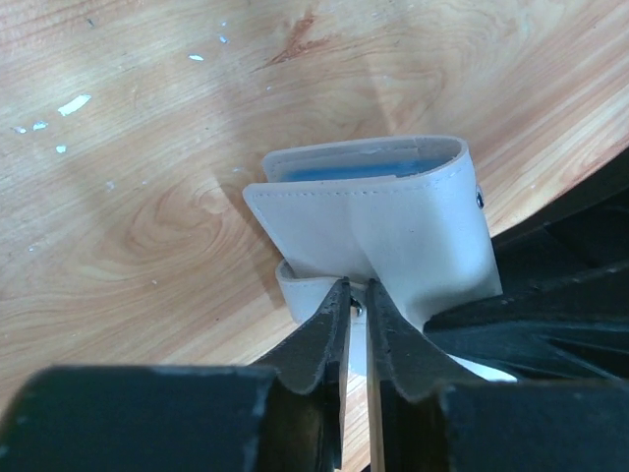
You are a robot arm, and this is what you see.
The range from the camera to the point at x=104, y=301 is 14.8 cm.
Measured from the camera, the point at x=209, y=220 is 15.6 cm away.
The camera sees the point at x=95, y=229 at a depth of 14.1 cm.
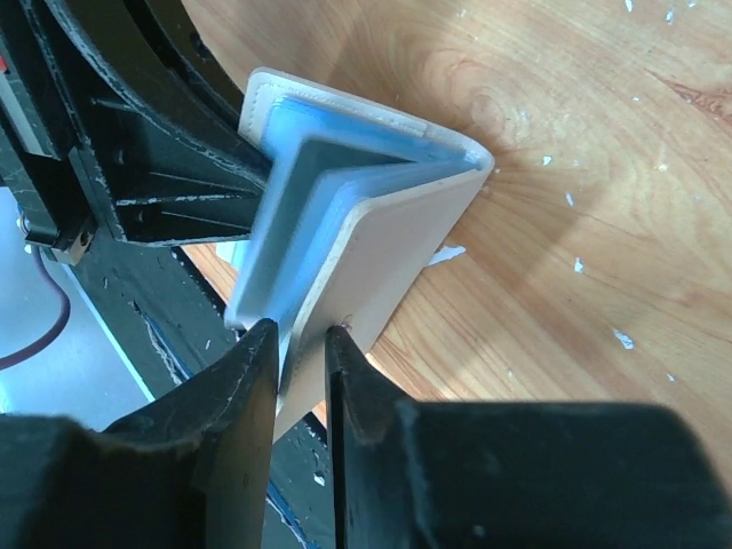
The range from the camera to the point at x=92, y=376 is 41.6 cm.
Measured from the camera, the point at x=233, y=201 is 17.9 cm away.
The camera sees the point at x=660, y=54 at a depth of 13.8 cm.
